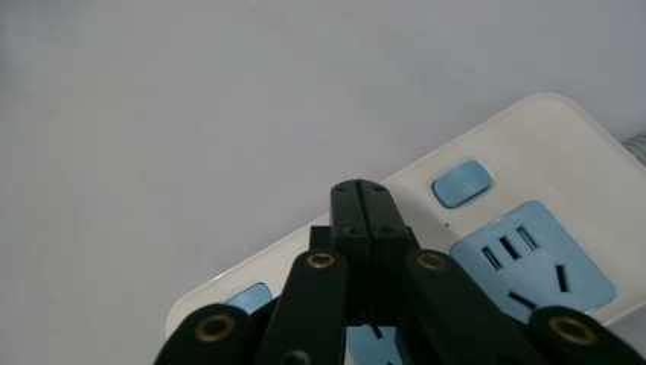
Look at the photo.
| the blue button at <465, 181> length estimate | 2 centimeters |
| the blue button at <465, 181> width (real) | 1 centimeter |
